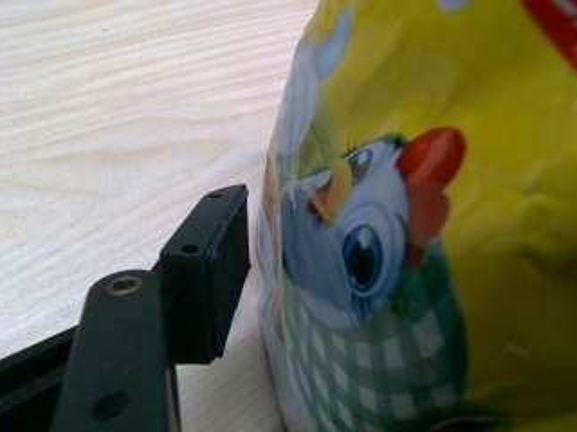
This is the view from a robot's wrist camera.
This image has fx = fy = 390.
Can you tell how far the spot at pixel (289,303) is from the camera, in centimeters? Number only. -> 8.3
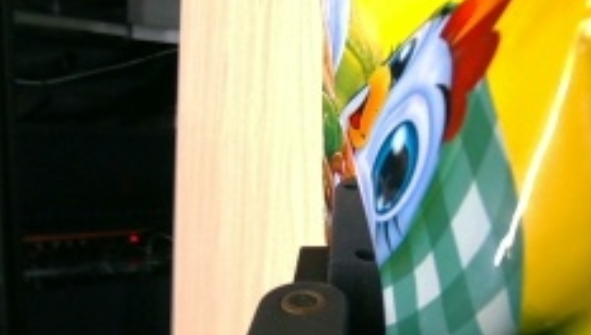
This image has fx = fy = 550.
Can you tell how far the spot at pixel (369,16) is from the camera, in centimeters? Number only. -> 10.0
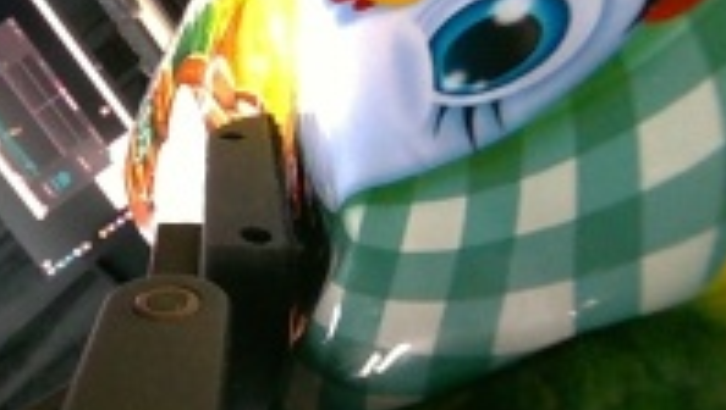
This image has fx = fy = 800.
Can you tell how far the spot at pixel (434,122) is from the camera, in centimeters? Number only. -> 7.3
